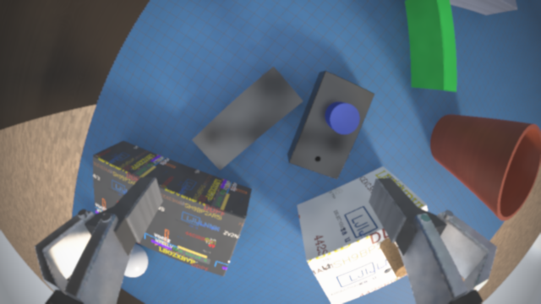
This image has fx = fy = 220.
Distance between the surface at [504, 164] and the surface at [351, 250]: 109 mm
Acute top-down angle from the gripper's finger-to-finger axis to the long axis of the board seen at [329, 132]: 71 deg
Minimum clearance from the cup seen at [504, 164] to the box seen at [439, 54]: 30 mm
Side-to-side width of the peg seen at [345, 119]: 19 mm
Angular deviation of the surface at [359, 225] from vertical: 0 deg
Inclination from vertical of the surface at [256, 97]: 90 deg
